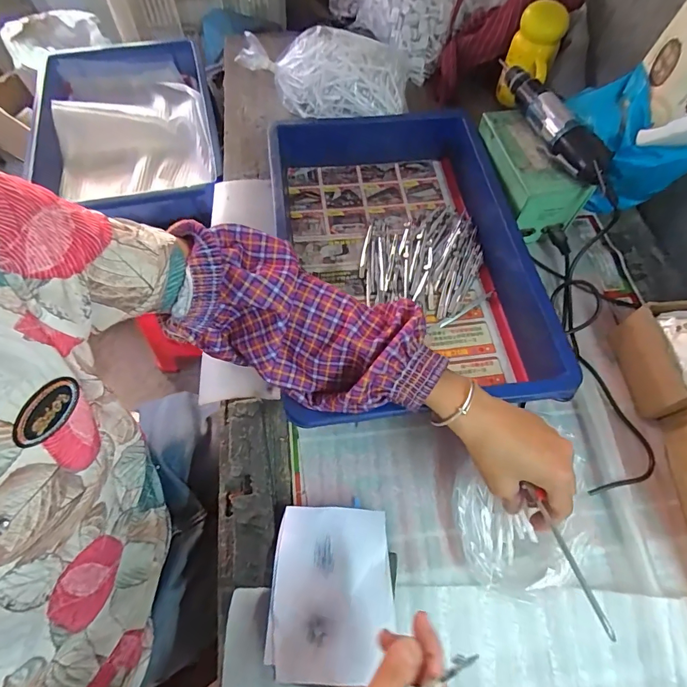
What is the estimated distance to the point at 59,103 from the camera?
69.2 cm

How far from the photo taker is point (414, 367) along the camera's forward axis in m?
0.328

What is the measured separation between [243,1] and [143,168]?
2.202 ft

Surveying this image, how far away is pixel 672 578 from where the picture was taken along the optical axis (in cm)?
38.4

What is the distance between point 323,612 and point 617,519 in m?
0.296

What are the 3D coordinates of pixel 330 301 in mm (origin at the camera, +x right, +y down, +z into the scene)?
(-11, -35, 342)

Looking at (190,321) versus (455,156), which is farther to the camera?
(455,156)

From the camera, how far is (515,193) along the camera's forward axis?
0.498m

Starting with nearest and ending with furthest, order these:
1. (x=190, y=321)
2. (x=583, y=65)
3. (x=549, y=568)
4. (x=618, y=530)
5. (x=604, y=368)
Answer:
(x=190, y=321) → (x=549, y=568) → (x=618, y=530) → (x=604, y=368) → (x=583, y=65)

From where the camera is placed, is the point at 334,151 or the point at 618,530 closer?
the point at 618,530

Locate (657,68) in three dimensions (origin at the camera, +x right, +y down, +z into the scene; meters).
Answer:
(0.350, -0.306, 0.453)

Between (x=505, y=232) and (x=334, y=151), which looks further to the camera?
(x=334, y=151)

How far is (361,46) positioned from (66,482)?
69.2cm

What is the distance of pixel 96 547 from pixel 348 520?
0.229 m

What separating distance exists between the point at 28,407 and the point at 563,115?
2.026ft

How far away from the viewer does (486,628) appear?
14.04 inches

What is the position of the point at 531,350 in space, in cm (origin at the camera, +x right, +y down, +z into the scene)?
(21.6, 0.8, 46.7)

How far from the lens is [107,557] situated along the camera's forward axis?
14.85 inches

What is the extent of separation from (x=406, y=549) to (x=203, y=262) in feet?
1.053

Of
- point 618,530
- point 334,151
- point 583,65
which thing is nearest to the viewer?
point 618,530

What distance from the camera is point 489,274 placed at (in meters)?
0.535

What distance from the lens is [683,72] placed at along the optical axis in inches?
16.88

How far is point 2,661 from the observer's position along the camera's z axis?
0.252 meters
